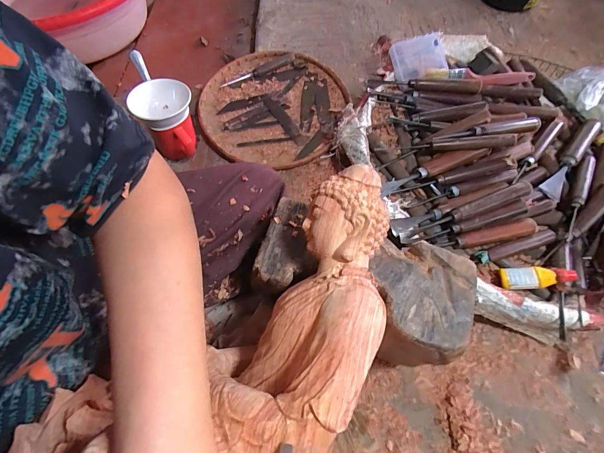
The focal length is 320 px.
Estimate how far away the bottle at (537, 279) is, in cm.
38.8
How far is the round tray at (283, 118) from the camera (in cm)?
65.7
